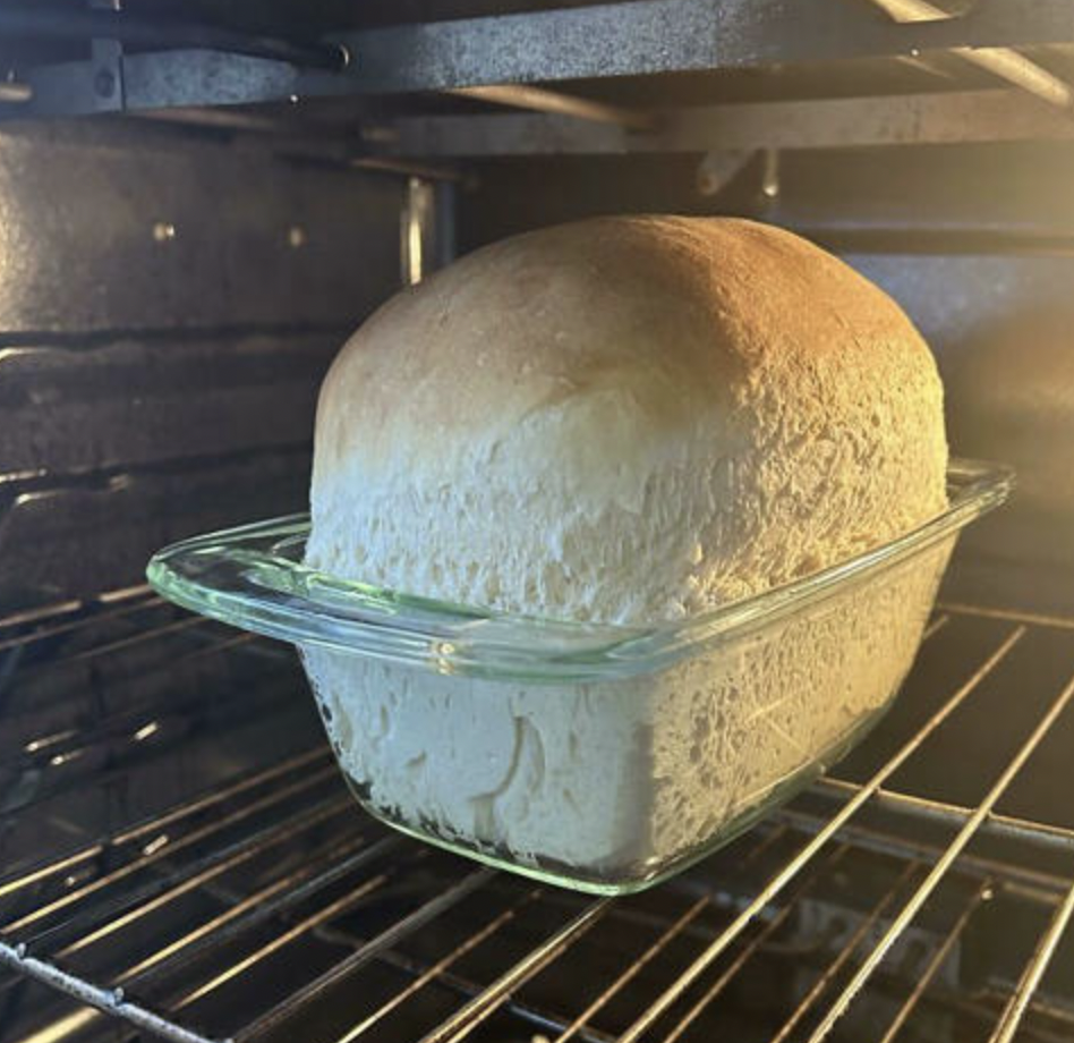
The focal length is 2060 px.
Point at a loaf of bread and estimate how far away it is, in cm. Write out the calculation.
Position in the image: (623, 520)
Edges: (437, 833), (791, 235)
Apparent size = √((791 - 437)² + (833 - 235)²) = 695 px
Physical size ≈ 17.6 cm
Depth = focal length × physical size / apparent size = 2060 × 17.6 / 695 = 52.2 cm
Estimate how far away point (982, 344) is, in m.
0.677
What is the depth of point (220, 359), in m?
0.662
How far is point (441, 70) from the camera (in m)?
0.508
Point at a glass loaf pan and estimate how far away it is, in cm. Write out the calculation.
Position in the image: (582, 698)
Edges: (168, 596), (895, 692)
Apparent size = √((895 - 168)² + (692 - 596)²) = 733 px
Physical size ≈ 18.4 cm
Depth = focal length × physical size / apparent size = 2060 × 18.4 / 733 = 51.7 cm
